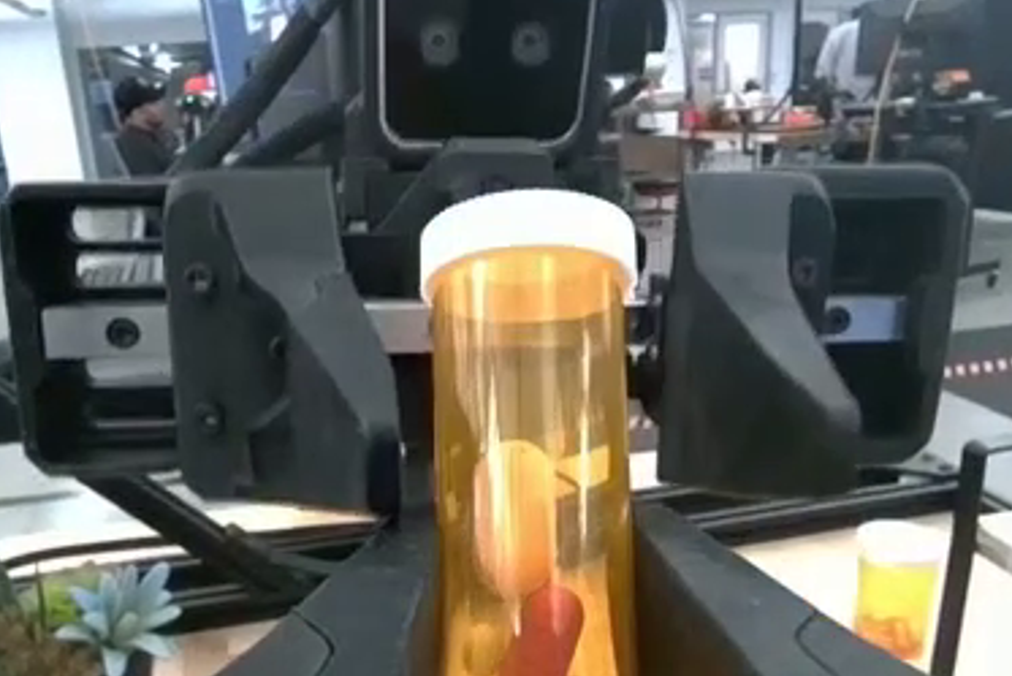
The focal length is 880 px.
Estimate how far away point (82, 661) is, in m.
0.423
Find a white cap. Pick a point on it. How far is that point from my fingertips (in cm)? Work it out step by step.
Where the fingertips would meet: pixel (520, 544), depth ≈ 10.9 cm
White cap: pixel (535, 215), depth ≈ 9.9 cm
Forward = object depth - fingertip depth = 9.9 - 10.9 = -1.0 cm
Right of the fingertips ≈ 0.1 cm
Down from the fingertips ≈ -3.9 cm
Distance = √(forward² + right² + down²) = √((-1.0)² + 0.1² + (-3.9)²) = 4.0 cm
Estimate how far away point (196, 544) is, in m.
0.557
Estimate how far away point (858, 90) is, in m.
4.335
